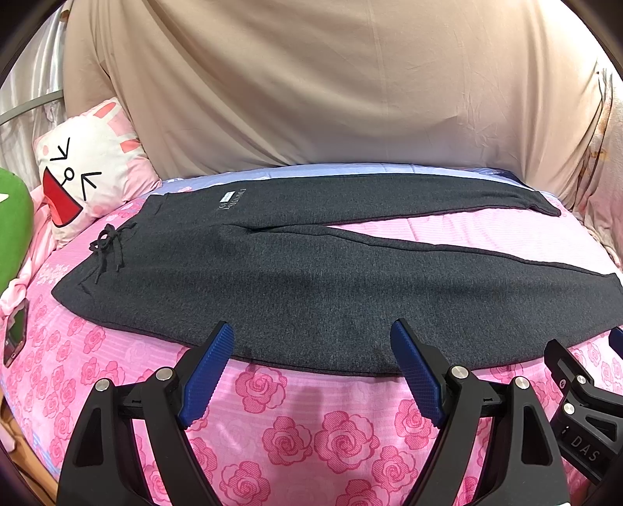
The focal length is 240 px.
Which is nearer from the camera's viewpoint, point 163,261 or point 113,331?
point 113,331

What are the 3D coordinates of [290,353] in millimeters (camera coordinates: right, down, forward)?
(-15, 62, 156)

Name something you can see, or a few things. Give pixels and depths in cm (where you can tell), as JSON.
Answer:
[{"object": "cartoon pillow", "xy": [84, 175]}, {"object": "dark grey pants", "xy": [312, 280], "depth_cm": 20.2}, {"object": "pink rose-print bed", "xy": [342, 436], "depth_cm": 11.5}]

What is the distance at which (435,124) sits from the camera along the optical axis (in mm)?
388

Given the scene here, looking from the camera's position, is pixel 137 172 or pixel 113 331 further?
pixel 137 172

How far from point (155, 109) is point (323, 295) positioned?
60.9 cm

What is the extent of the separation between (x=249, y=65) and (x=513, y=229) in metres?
0.546

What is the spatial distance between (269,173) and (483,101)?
507 millimetres

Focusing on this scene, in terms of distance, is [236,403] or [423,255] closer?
[236,403]

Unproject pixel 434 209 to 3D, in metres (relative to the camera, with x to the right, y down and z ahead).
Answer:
(0.178, -0.076, 0.315)

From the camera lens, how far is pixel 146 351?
0.530ft

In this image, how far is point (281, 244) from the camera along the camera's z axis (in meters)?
0.246

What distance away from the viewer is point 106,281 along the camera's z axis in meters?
0.205

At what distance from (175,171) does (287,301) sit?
0.596 metres

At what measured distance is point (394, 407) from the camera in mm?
126

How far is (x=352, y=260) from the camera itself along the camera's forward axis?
8.76 inches

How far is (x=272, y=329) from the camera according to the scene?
17.1 cm

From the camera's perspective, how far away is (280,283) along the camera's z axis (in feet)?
0.662
